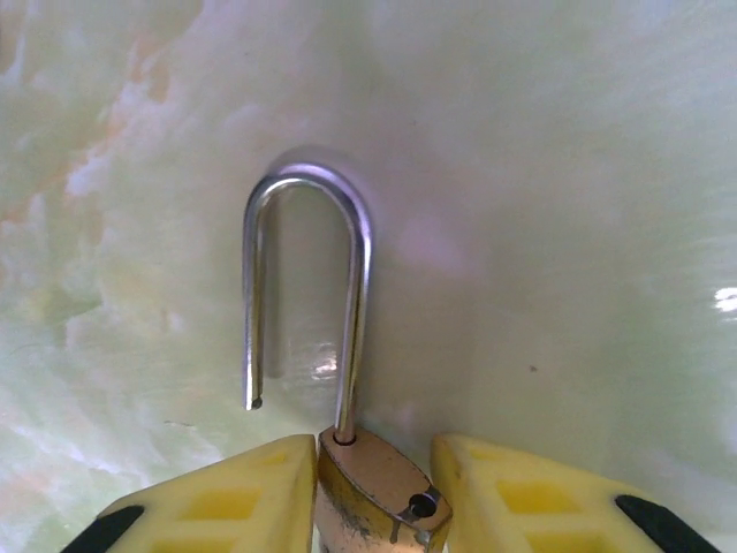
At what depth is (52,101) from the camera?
90mm

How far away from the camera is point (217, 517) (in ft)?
0.24

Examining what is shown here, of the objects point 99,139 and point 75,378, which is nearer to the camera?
point 99,139

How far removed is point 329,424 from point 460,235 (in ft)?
0.18

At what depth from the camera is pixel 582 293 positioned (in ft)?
0.23

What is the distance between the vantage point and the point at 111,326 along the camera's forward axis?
4.44 inches

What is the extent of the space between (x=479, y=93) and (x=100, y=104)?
0.236 ft

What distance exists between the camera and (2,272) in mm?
120

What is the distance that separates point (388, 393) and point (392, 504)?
2.0 centimetres

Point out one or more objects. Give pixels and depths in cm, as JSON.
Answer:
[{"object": "brass padlock", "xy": [371, 490], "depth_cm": 8.2}]

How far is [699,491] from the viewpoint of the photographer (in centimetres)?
7.6

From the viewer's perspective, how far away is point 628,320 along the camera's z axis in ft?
0.22

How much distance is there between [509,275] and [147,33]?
0.07 m

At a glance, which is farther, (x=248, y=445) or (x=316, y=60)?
(x=248, y=445)

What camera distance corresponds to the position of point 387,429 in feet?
0.31

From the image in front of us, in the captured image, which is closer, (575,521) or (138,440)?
(575,521)

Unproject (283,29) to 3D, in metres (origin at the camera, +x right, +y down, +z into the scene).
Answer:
(-0.013, -0.038, 0.068)

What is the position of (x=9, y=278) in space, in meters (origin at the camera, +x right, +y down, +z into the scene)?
(-0.097, 0.000, 0.119)
